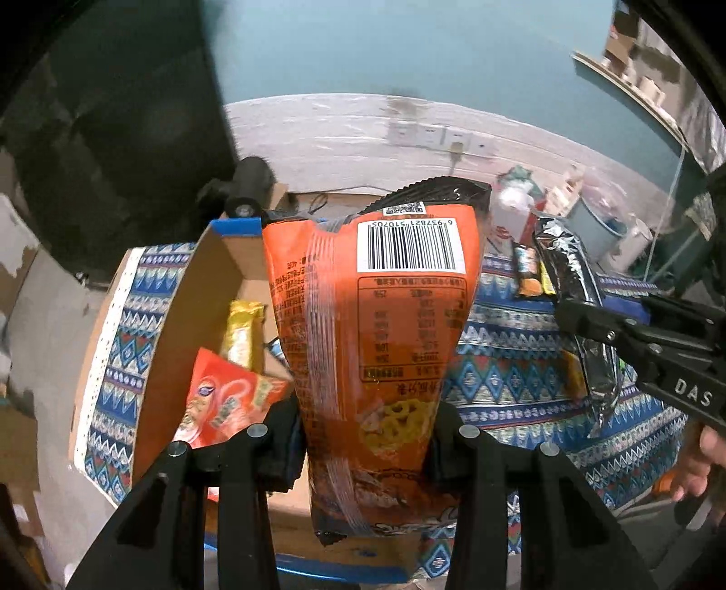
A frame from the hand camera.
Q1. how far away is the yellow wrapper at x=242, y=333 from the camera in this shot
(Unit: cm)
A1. approximately 28.9 centimeters

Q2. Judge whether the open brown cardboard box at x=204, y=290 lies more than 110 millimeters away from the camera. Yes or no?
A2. yes

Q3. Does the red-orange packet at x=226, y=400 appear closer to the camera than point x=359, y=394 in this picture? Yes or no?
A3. no

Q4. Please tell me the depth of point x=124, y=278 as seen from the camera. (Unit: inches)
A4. approximately 13.7 inches

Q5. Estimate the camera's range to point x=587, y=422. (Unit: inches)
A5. approximately 10.6 inches

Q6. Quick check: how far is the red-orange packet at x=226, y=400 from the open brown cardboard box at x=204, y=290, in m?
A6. approximately 0.126 meters

